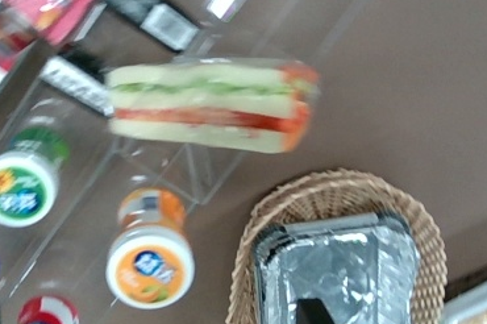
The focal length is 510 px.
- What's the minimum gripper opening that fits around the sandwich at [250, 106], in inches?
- I'd put it at 2.0 inches.
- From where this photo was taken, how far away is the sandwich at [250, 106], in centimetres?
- It's about 28.1 centimetres away.
